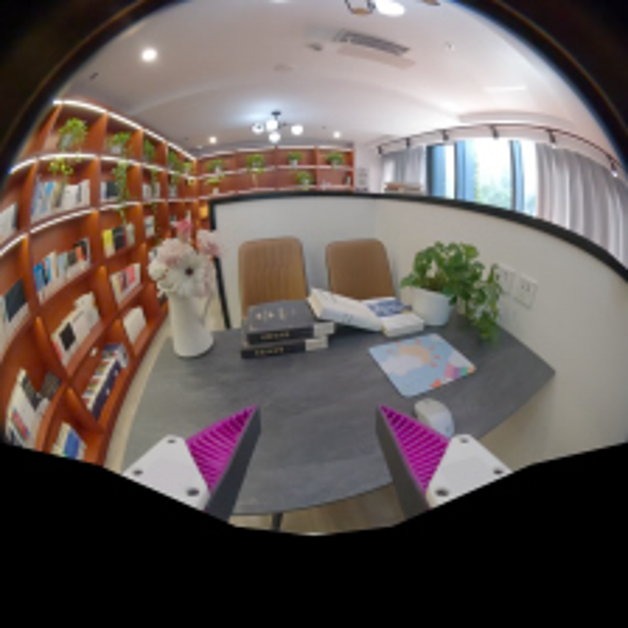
what's the real distance the potted plant @ (458, 281) to the grey table @ (309, 407)
Give it in cm.
54.5 cm.

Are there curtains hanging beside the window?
Yes, curtains hang beside the window.

dist the small pale mouse @ (433, 419) to the light blue patterned mat @ (421, 365)? Give it in cm.
21.2 cm.

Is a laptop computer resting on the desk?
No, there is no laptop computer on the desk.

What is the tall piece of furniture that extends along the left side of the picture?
It is a reddish-brown bookcase.

